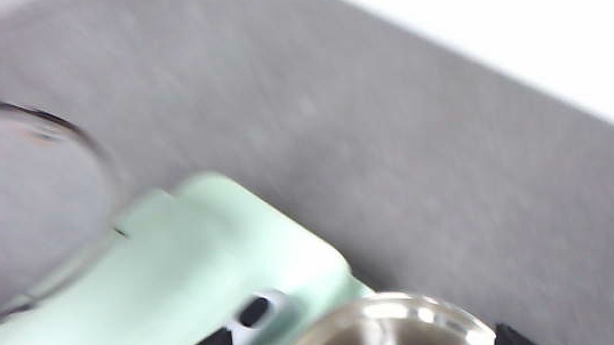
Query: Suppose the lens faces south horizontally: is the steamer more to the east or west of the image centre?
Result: west
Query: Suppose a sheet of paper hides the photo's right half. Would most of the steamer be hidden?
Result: yes
